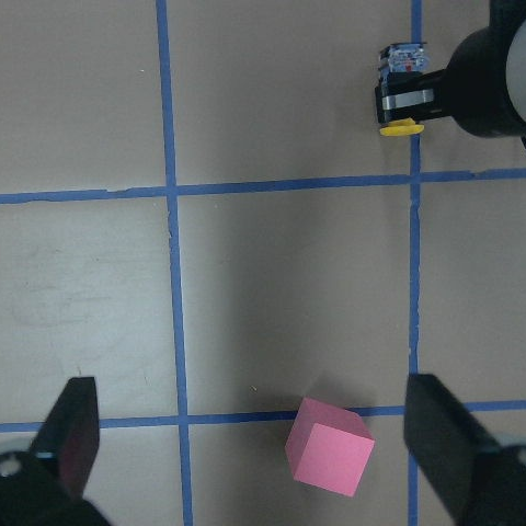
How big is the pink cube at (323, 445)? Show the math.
True size ~ 7.7 cm
Endpoints: (290, 434), (367, 460)
Size in the image = sqrt((367 - 290)**2 + (460 - 434)**2) = 81 px
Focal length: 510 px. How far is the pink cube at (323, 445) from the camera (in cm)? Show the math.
Depth = focal length * true size / size in the image = 510 * 7.7 / 81 = 48.5 cm
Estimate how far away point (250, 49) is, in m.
0.485
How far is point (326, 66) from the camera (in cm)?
48.7
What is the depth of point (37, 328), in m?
0.520
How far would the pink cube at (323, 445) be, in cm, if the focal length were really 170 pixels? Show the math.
Depth = focal length * true size / size in the image = 170 * 7.7 / 81 = 16.2 cm
